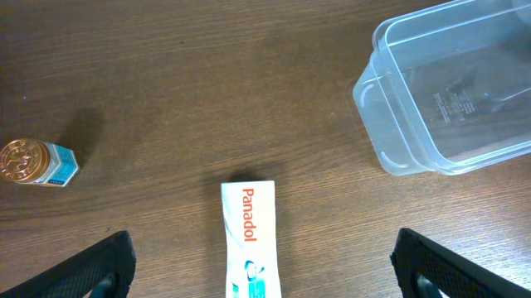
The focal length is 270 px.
What's the spacing between the jaw tips and the gold lid at (25, 154) in centimetres?
Answer:
Approximately 25.0 cm.
